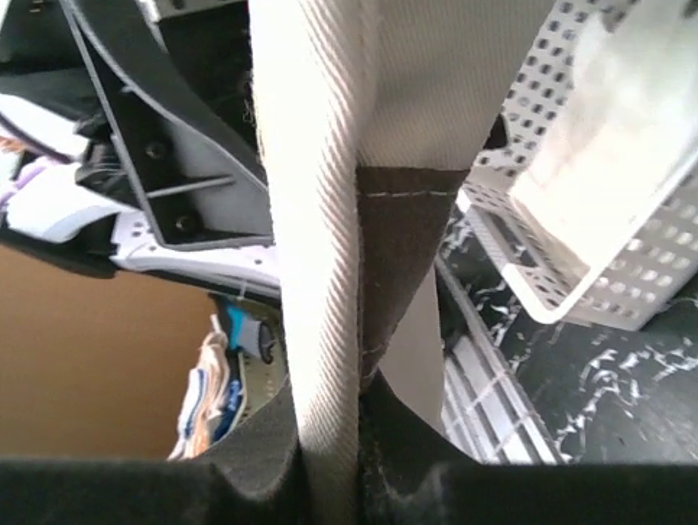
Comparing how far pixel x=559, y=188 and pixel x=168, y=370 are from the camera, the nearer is pixel x=559, y=188.
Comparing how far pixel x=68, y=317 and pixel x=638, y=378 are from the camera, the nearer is pixel x=638, y=378.
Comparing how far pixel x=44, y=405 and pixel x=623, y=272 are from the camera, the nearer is pixel x=623, y=272.
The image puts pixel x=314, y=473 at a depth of 6.8cm.
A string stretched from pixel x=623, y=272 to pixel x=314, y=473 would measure 32.2cm.
